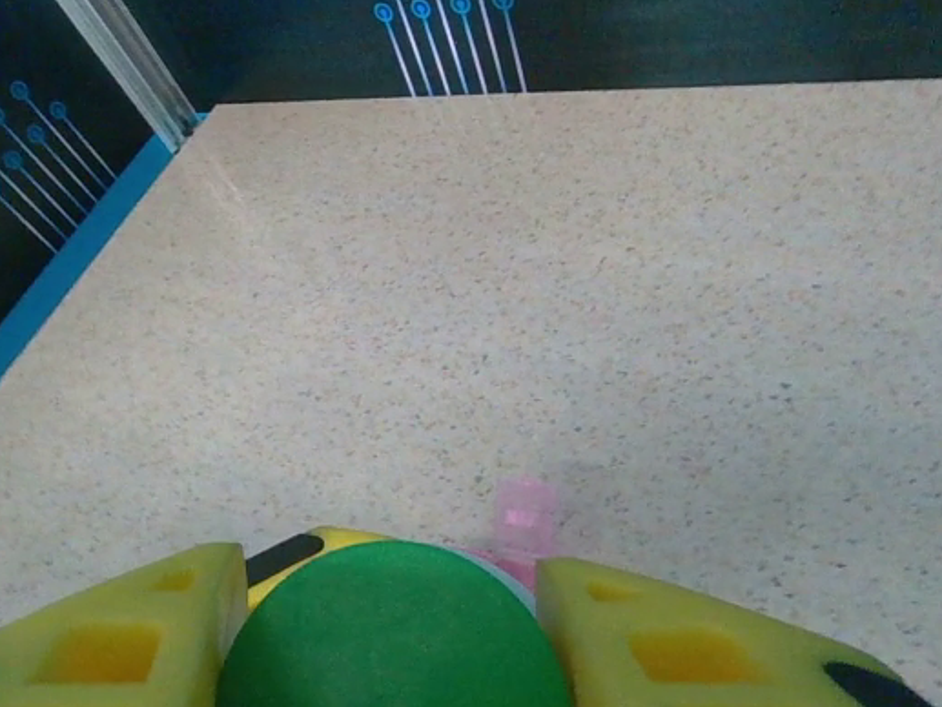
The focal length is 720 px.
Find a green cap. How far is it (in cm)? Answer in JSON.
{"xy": [394, 664], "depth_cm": 7.6}
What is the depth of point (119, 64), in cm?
76.5
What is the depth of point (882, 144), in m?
0.446
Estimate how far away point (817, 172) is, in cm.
45.2
